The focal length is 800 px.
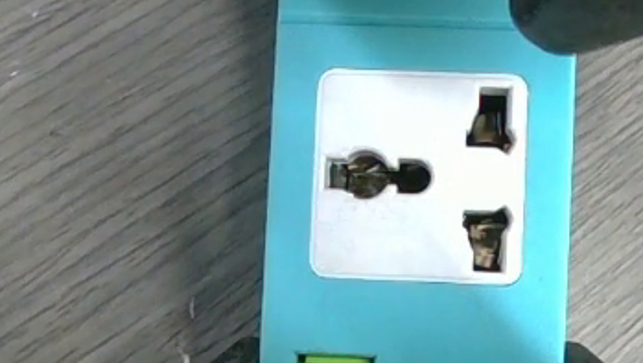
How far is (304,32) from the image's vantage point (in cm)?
13.2

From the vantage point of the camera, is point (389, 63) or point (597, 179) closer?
point (389, 63)

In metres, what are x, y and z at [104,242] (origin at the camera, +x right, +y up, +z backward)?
(-0.040, -0.012, -0.153)

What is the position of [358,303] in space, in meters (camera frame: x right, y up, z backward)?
(0.006, -0.019, -0.125)

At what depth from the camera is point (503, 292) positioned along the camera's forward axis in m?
0.12

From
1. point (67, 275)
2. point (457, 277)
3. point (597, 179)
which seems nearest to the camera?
point (457, 277)

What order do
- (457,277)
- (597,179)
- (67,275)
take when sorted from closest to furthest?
(457,277) < (67,275) < (597,179)

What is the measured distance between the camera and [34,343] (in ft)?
0.49

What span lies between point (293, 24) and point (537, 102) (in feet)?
0.13

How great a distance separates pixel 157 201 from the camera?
0.511ft

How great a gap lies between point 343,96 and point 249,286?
47 millimetres

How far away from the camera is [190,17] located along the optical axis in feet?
0.53

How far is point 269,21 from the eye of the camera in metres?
0.16

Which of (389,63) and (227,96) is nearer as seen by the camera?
(389,63)

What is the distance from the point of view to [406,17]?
0.428 ft

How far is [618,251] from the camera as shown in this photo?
6.93 inches

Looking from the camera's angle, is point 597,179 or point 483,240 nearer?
point 483,240

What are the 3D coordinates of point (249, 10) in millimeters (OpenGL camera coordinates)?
(-13, 33, -163)

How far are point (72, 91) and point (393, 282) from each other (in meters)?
0.07

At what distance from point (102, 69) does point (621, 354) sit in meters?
0.13

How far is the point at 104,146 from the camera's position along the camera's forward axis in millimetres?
155

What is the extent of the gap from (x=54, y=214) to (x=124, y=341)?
0.03m

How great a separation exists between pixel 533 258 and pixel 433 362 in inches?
0.89
